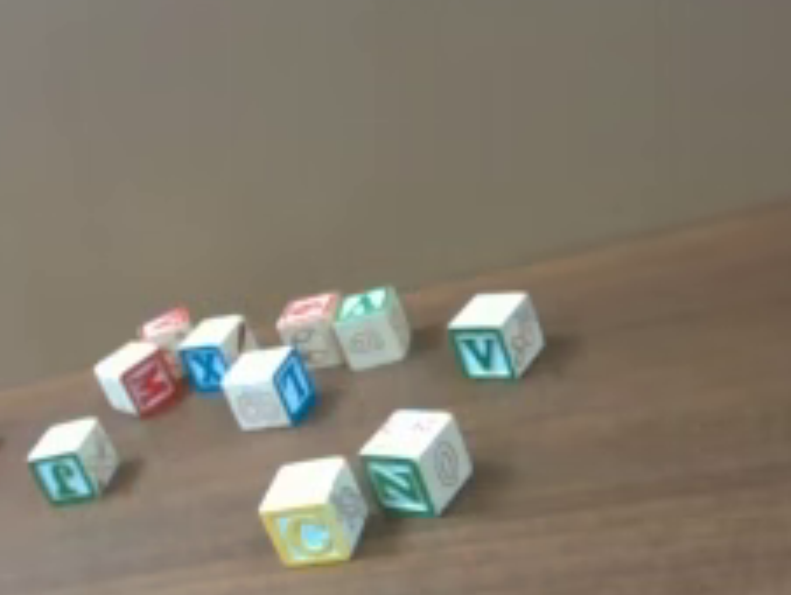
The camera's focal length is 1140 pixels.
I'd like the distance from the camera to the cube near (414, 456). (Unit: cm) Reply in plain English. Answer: The cube near (414, 456) appears at a camera distance of 44.1 cm.
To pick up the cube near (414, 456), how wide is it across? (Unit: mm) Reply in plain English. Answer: The width across the cube near (414, 456) works out to 42 mm.
